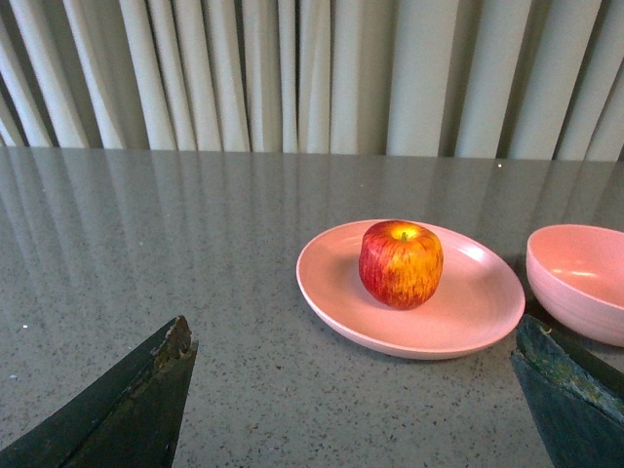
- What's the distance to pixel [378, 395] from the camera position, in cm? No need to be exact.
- Looks like 26 cm.
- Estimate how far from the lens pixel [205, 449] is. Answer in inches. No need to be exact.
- 9 in from the camera.
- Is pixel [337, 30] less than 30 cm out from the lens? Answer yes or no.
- no
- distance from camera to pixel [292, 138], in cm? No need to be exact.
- Roughly 72 cm.
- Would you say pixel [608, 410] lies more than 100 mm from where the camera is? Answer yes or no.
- no
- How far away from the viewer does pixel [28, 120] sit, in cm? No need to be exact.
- Roughly 71 cm from the viewpoint.
